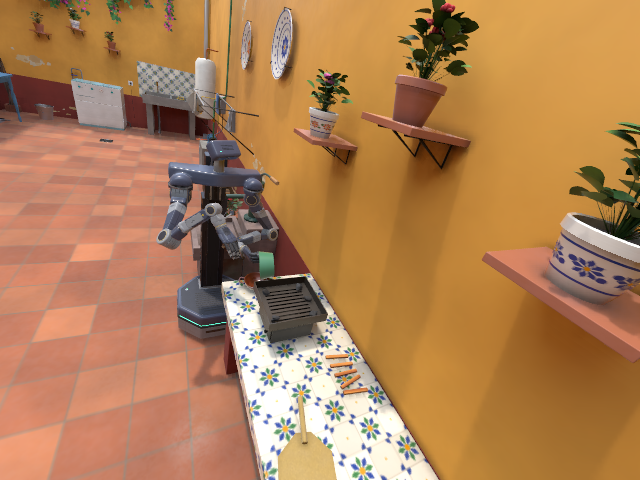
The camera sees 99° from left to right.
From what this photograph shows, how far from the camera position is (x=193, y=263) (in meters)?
2.805

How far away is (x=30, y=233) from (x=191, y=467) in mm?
2768

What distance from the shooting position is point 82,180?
3.774m

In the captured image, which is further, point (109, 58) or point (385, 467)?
point (109, 58)

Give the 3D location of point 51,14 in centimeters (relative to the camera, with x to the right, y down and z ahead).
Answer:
(-512.9, -430.8, 519.3)

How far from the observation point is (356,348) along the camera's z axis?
144.6 cm

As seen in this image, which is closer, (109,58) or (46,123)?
(46,123)

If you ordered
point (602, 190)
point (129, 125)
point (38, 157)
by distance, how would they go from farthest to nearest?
point (129, 125), point (38, 157), point (602, 190)

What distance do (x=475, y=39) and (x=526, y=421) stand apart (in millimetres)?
1133

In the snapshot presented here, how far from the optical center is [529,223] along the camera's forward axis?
73.1 centimetres

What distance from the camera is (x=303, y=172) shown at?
199.8 cm

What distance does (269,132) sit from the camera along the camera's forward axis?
267.2 cm

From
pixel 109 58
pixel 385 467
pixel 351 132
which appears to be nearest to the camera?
pixel 385 467

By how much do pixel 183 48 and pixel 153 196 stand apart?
4543 millimetres

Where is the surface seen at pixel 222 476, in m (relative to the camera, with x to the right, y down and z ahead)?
(-0.508, 1.233, 1.417)

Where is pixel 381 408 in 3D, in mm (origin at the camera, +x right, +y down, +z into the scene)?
(270, 739, 1193)

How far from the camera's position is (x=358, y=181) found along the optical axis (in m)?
1.405

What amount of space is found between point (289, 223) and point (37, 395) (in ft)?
6.034

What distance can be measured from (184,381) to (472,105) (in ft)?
7.006

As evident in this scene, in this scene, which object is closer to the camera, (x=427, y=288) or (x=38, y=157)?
(x=427, y=288)

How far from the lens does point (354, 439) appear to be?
1.061m

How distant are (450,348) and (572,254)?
59.8cm

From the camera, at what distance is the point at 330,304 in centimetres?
169.6
